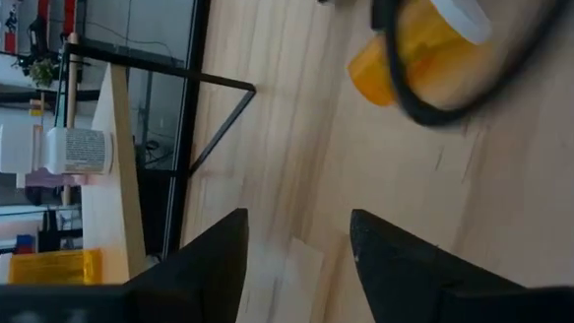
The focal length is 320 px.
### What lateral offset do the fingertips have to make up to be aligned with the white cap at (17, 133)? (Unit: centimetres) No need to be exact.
Just about 18 cm left.

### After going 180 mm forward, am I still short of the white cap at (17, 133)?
no

